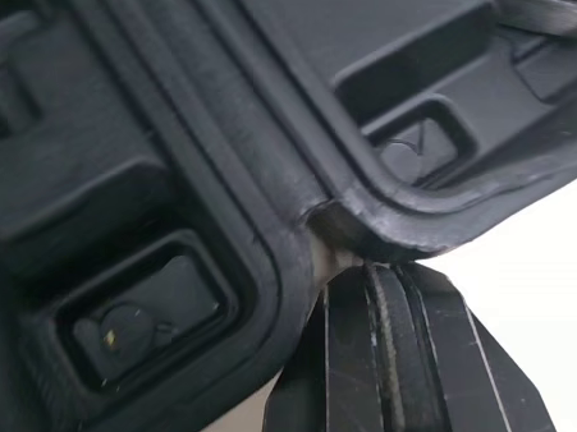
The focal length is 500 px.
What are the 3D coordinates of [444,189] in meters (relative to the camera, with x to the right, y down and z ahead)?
(0.024, -0.004, 0.076)

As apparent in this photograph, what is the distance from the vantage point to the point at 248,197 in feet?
0.26

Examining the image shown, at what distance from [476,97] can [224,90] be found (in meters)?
0.05

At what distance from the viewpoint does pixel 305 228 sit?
77 millimetres

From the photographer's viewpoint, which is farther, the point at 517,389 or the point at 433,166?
the point at 433,166

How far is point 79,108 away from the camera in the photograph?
8.6cm

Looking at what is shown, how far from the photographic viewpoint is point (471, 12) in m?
0.09

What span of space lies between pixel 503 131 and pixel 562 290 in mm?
37

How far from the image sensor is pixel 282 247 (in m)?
0.07

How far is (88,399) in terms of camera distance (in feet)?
0.26

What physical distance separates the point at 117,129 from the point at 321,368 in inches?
1.95

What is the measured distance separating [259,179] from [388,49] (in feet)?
0.11

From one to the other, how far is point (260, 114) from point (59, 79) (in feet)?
0.11

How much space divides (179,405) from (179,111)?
0.04 metres

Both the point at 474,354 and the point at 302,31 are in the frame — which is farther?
the point at 302,31

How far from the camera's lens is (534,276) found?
101 mm

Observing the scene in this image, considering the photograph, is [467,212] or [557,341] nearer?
[467,212]

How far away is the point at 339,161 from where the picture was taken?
0.08 meters

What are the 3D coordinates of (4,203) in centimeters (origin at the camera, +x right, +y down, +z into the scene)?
(-4.3, -0.2, 8.1)

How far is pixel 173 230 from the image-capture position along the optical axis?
0.286 feet

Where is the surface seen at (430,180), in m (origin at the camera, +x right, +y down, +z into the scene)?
(0.026, -0.007, 0.092)
